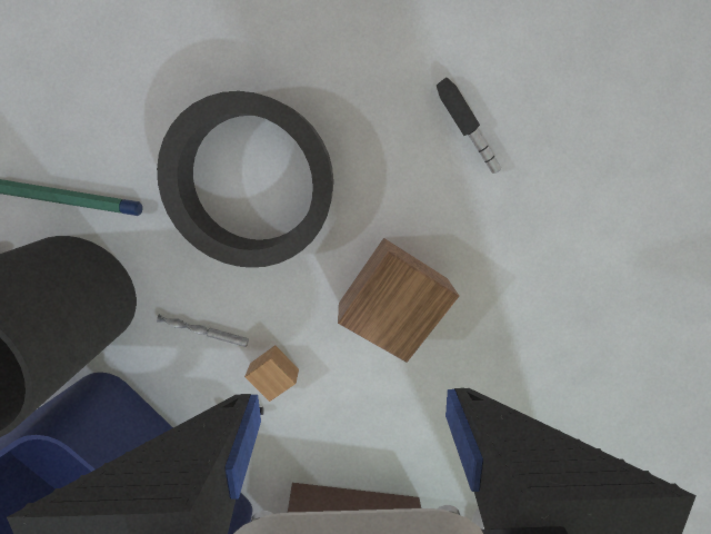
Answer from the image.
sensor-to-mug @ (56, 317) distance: 0.197m
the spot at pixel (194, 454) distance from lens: 0.096m
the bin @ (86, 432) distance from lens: 0.243m
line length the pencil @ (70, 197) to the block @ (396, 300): 0.207m
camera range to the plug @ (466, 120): 0.224m
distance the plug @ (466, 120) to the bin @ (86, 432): 0.298m
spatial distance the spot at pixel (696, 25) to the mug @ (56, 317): 0.381m
